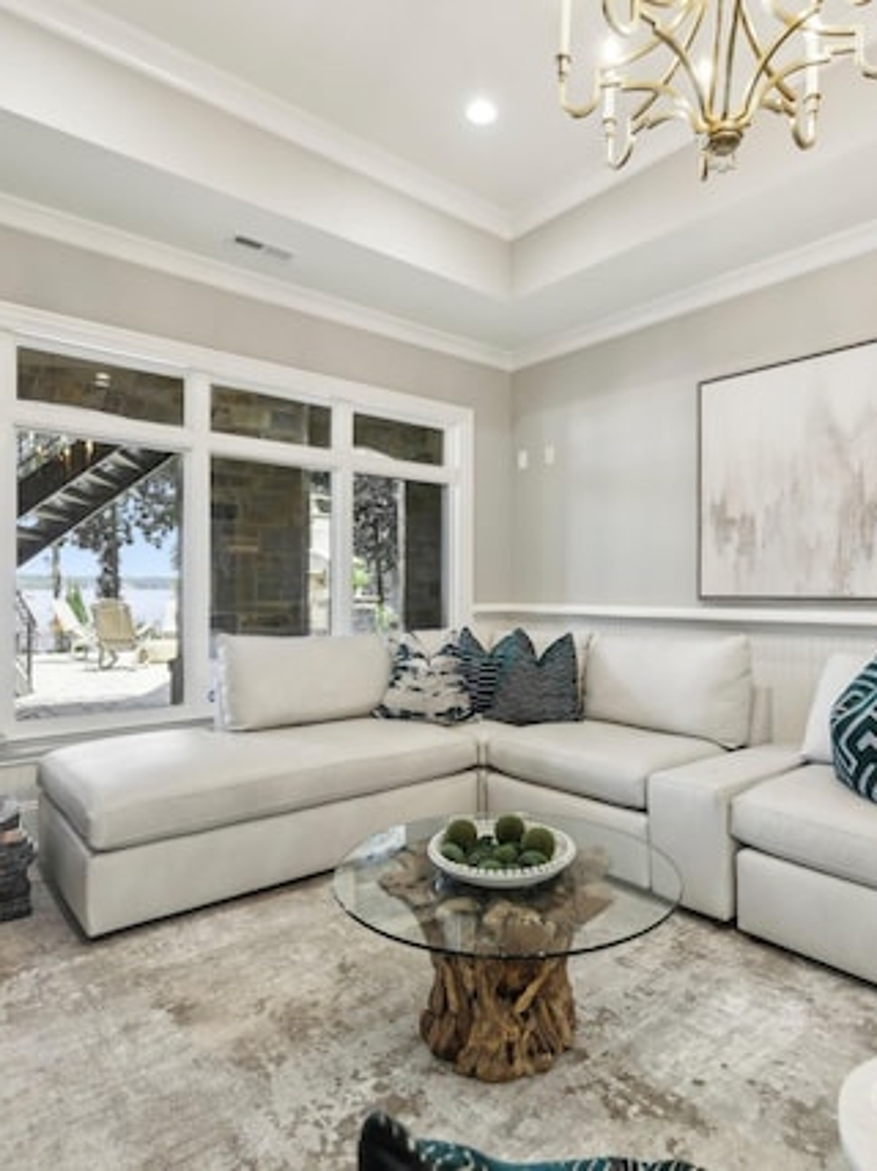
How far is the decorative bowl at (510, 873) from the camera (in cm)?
182.4
